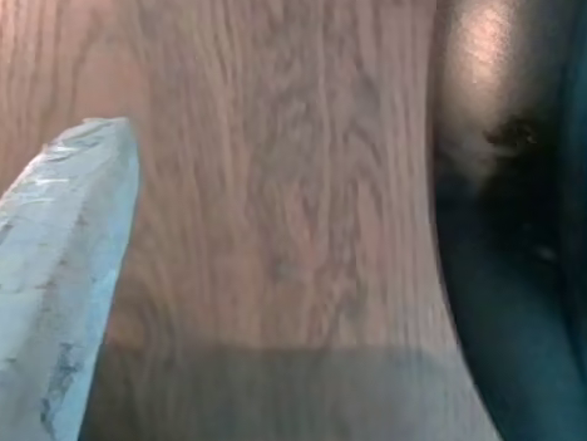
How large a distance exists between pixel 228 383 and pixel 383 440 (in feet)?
0.354

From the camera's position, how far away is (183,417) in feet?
1.815

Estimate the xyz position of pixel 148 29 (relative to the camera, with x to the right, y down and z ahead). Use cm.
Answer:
(-7.9, -10.5, 45.0)

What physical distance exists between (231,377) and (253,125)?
0.173 metres

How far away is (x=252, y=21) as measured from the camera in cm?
43.9

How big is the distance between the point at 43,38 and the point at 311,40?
15.2cm

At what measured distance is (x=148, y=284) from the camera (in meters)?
0.515

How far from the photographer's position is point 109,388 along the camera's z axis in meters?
0.554

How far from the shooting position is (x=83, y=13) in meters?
0.453

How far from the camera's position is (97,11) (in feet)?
1.479

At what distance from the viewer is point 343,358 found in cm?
51.4

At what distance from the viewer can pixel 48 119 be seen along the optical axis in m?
0.481

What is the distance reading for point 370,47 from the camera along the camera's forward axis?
0.434 meters

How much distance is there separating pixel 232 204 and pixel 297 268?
0.055 metres

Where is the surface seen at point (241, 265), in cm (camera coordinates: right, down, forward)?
(-3.1, 2.7, 49.8)

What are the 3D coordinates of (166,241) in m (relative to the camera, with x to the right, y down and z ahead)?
(-0.076, 0.013, 0.501)
